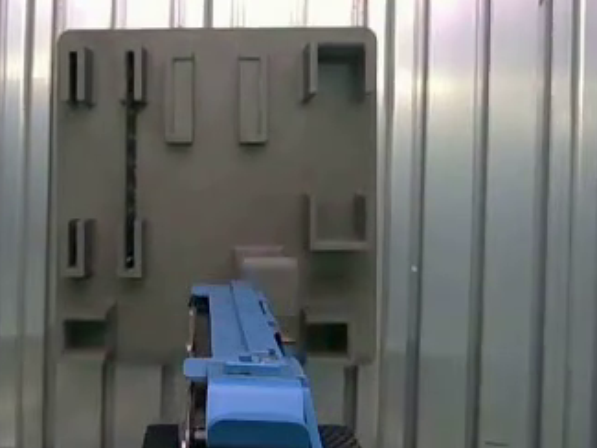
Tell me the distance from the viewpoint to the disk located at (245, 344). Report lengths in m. I'd estimate 0.183 m.
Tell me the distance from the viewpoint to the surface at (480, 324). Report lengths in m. I'd estimate 0.496 m.
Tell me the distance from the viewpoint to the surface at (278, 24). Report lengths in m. I'd estimate 0.474 m.
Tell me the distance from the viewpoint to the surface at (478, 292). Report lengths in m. I'd estimate 0.495 m.
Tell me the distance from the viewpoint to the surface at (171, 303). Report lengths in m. I'd estimate 0.471 m.
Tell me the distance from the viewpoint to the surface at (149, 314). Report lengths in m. I'd estimate 0.471 m.
